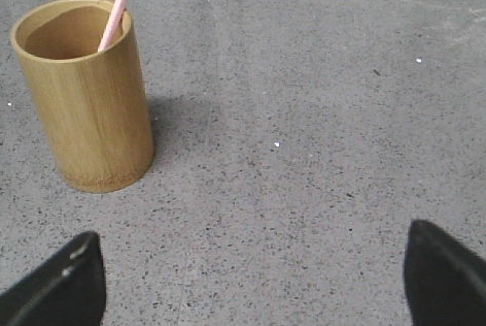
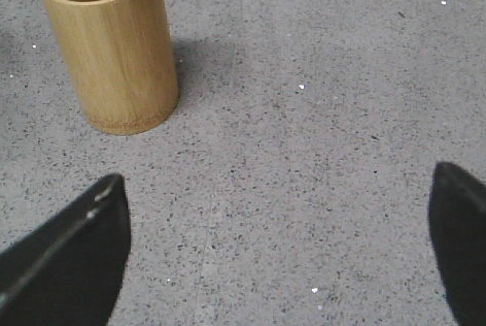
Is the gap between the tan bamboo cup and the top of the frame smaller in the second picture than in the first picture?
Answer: yes
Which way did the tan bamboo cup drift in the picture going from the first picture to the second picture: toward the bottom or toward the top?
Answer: toward the top
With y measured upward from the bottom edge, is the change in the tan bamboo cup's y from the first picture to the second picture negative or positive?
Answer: positive
